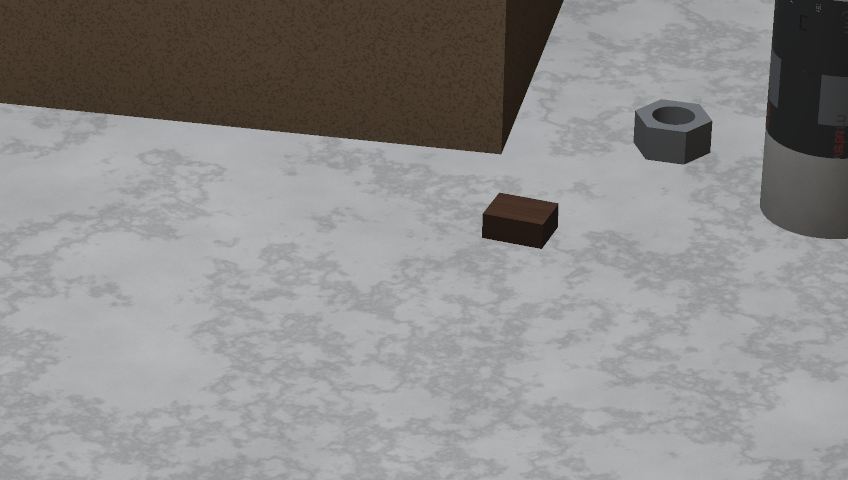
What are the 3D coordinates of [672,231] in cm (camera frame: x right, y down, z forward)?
(11.1, -0.4, 138.5)

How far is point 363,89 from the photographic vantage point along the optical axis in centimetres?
145.0

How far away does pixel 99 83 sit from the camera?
1476 millimetres

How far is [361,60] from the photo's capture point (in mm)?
1443

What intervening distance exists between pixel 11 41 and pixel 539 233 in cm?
28.6

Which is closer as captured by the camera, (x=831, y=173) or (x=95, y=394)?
(x=95, y=394)

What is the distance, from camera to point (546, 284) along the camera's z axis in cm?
133.9

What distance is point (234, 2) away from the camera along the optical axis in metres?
1.44

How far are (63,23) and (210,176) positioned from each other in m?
0.11

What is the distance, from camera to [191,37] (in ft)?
4.77

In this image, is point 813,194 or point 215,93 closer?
point 813,194

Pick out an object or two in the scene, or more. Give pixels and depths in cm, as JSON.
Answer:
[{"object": "nut", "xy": [672, 131], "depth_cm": 143.8}]

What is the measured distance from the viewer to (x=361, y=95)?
1.45 metres

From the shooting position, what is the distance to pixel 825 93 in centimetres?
134.9

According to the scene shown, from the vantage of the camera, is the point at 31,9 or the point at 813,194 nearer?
the point at 813,194

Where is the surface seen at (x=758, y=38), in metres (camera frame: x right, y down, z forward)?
(0.170, -0.103, 1.575)

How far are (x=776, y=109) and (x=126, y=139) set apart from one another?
309mm

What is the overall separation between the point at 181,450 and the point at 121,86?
1.012 ft
